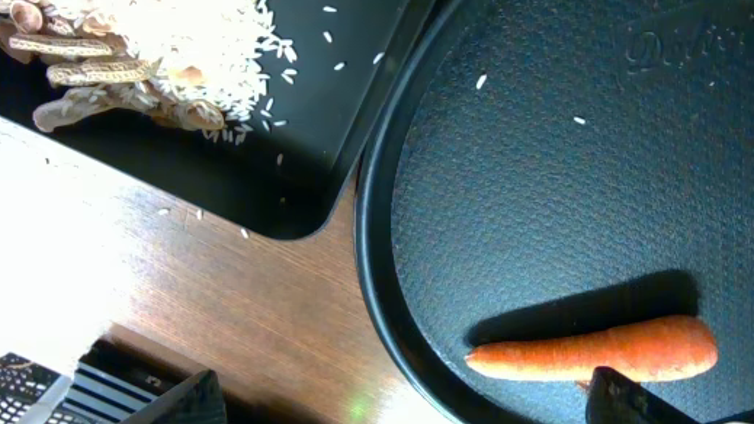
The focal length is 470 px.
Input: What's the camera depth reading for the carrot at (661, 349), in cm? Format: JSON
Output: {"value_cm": 24.1}
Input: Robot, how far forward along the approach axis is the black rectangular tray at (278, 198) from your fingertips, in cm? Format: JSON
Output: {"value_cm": 14.2}
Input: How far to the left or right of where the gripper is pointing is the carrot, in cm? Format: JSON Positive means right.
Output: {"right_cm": 13.0}
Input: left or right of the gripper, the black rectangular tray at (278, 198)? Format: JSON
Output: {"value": "left"}
